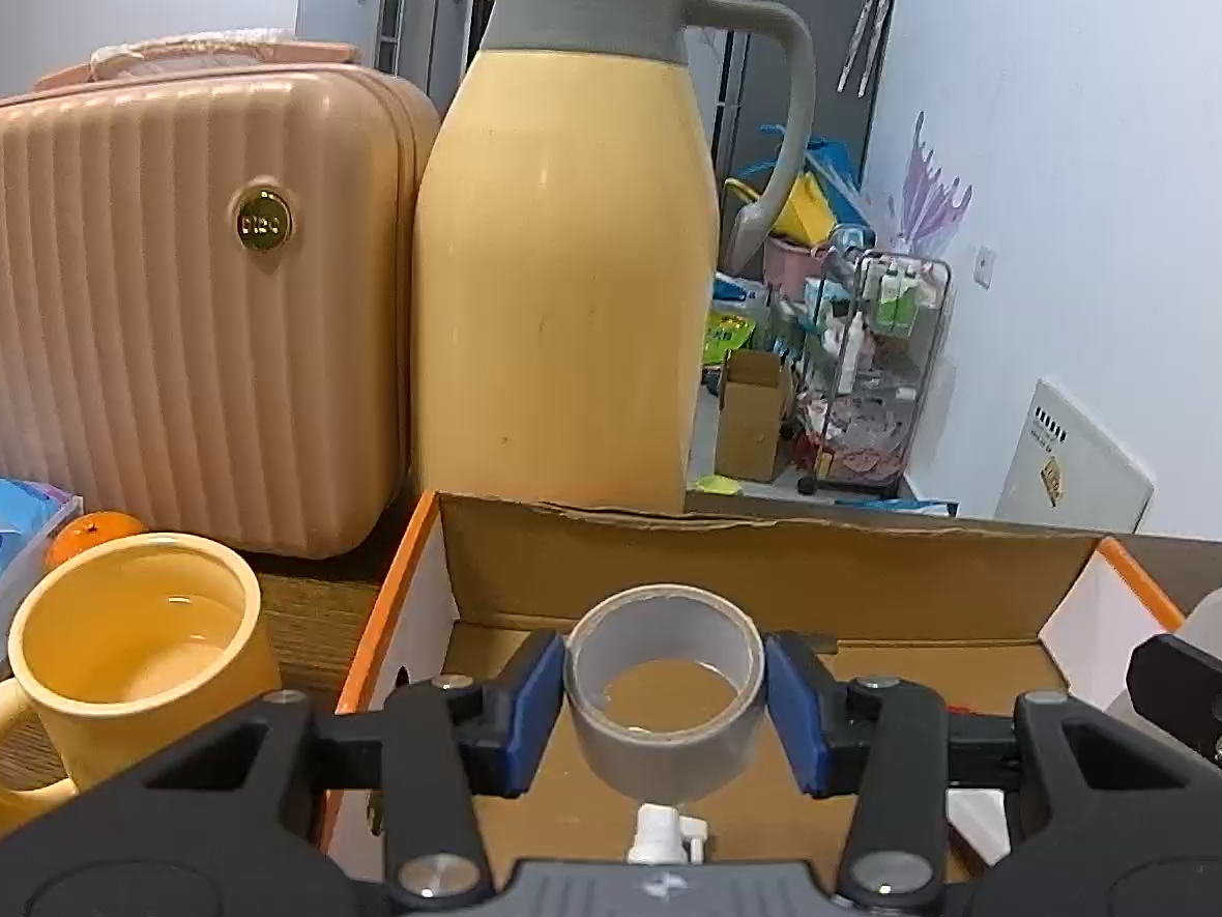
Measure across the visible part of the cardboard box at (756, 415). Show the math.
Actual size ≈ 17.1 cm
Edges: (719, 410), (782, 419)
Apparent size = √((782 - 719)² + (419 - 410)²) = 64 px
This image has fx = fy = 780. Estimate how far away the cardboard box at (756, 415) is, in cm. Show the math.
Depth = focal length · actual size / apparent size = 780 · 17.1 / 64 = 208.4 cm
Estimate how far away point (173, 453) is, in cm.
31.3
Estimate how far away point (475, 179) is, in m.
0.28
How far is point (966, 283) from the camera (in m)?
1.75
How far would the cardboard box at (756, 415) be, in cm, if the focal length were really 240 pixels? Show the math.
Depth = focal length · actual size / apparent size = 240 · 17.1 / 64 = 64.1 cm
